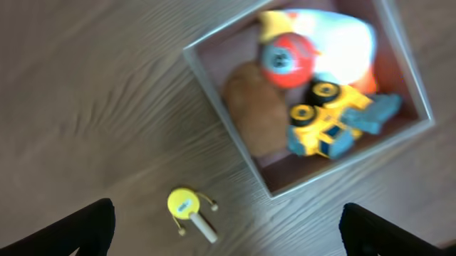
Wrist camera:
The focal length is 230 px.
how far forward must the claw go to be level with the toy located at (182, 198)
7.9 inches

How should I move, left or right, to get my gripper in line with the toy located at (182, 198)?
left

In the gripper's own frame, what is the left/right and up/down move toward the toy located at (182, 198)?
2.8 inches left and 7.1 inches down

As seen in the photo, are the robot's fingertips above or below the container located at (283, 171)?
below

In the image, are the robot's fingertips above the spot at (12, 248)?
yes

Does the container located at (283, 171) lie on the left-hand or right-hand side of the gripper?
right

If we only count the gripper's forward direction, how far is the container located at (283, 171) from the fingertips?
7.1 inches

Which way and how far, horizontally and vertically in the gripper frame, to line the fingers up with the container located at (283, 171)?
2.9 inches right and 4.5 inches down

